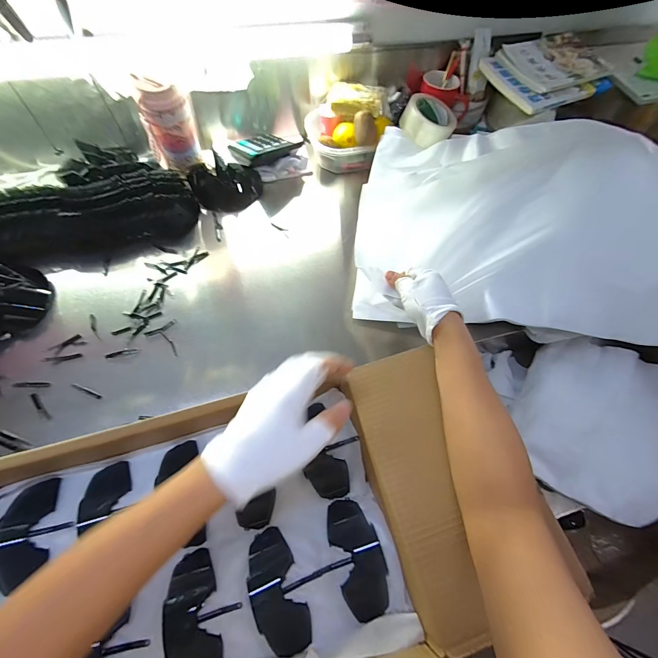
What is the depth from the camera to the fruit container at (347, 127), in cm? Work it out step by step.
Edge pixels: (342, 81), (342, 174)
Actual span across the line of sight ≈ 20.2 cm
Span in pixels = 174 − 81 = 93 px
Focal length ≈ 330 px
Depth = focal length × actual span ÷ span in pixels = 330 × 20.2 ÷ 93 = 71.7 cm
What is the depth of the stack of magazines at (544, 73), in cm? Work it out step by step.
Edge pixels: (493, 87), (597, 56)
Actual span across the line of sight ≈ 23.6 cm
Span in pixels = √((597 − 493)² + (87 − 56)²) = 109 px
Depth = focal length × actual span ÷ span in pixels = 330 × 23.6 ÷ 109 = 71.4 cm
